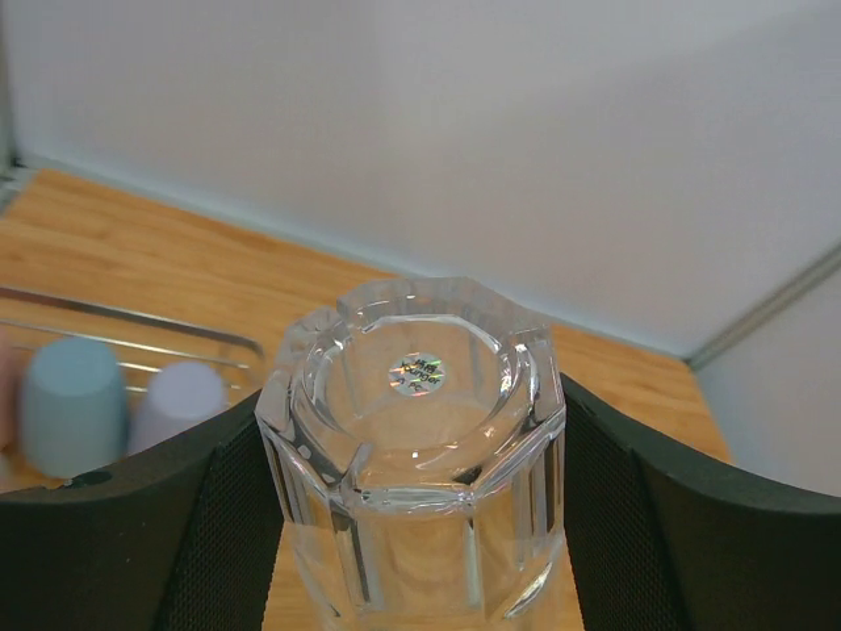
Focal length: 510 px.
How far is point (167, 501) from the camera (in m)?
0.072
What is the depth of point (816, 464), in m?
0.807
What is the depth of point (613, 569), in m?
0.098
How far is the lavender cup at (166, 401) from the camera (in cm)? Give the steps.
Actual size ≈ 7.2 cm
Edge pixels: (131, 419), (220, 376)
Size in pixels = sqrt((220 - 131)^2 + (419 - 376)^2) = 99 px
Depth = focal length * actual size / size in pixels = 510 * 7.2 / 99 = 37.1 cm
